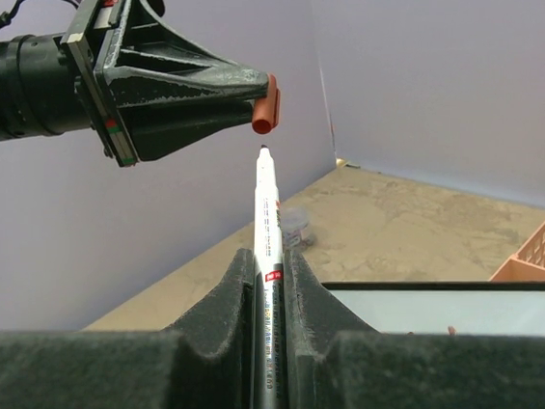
<question>In terms of distance from the camera, does pixel <181, 305> exceed pixel <20, 113>?
A. Yes
B. No</question>
<answer>A.</answer>
<question>In terms of distance from the camera, does pixel <239, 300> exceed pixel <323, 256>?
A. Yes
B. No</question>
<answer>B.</answer>
<question>In terms of distance from the camera, does pixel <240, 205> exceed pixel <511, 161>?
A. No
B. Yes</question>
<answer>B.</answer>
<question>So how far away from us is pixel <14, 326> in this picture?
A. 169 mm
B. 594 mm
C. 317 mm
D. 1113 mm</question>
<answer>B.</answer>
<question>How far apart, point to point, are pixel <181, 305> and pixel <240, 205>?
A. 478 mm
B. 126 mm
C. 245 mm</question>
<answer>C.</answer>
